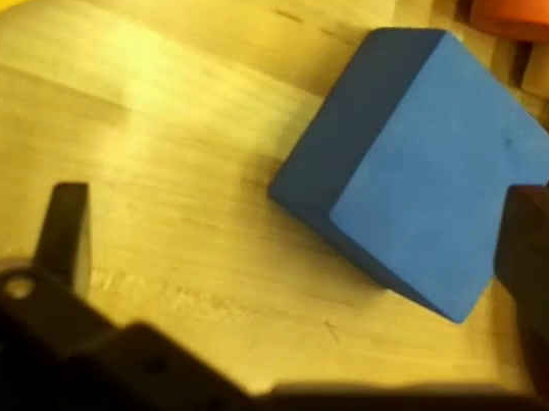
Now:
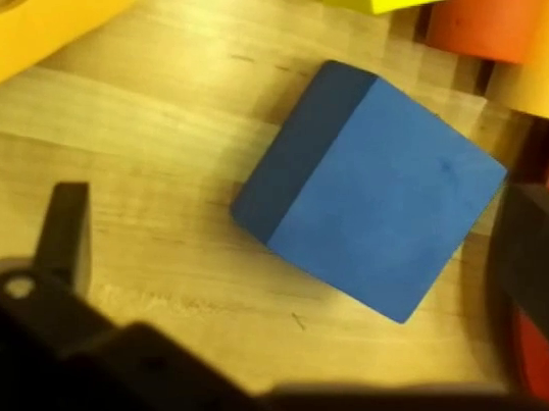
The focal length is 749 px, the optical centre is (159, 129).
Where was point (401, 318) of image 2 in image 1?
[458, 317]
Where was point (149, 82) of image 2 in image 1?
[190, 31]
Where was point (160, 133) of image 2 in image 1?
[199, 92]
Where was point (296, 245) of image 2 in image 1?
[358, 217]
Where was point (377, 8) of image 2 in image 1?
out of view
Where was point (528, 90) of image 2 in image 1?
out of view
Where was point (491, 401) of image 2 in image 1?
on the gripper
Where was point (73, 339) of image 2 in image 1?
on the gripper
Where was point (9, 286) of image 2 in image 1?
on the gripper
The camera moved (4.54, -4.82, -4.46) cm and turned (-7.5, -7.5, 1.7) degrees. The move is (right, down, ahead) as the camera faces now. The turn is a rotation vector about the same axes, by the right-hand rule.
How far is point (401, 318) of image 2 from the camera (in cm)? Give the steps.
Match in image 1: (458, 317)
Lens distortion: small
Corrected for the turn = (458, 317) rotated by (7.5, 7.5, -1.7) degrees = (574, 213)
Shift in x = 574 − 401 = 173 px
Pixels from centre = 574 − 159 = 415 px
Depth = (focal length × move right − pixels from centre × move ahead) / shift = (749 × 4.54 − 415 × (-4.46)) / 173 = (3400.46 − (-1850.9)) / 173 = 5251.36 / 173 = 30.4 cm
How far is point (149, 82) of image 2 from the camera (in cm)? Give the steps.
Match in image 1: (190, 31)
Lens distortion: small
Corrected for the turn = (190, 31) rotated by (7.5, 7.5, -1.7) degrees = (287, -76)
Shift in y = -76 − 82 = -158 px
Pixels from centre = -76 − 129 = -205 px
Depth = (focal length × move down − pixels from centre × move ahead) / shift = (749 × (-4.82) − (-205) × (-4.46)) / (-158) = (-3610.18 − 914.3) / (-158) = -4524.48 / (-158) = 28.6 cm
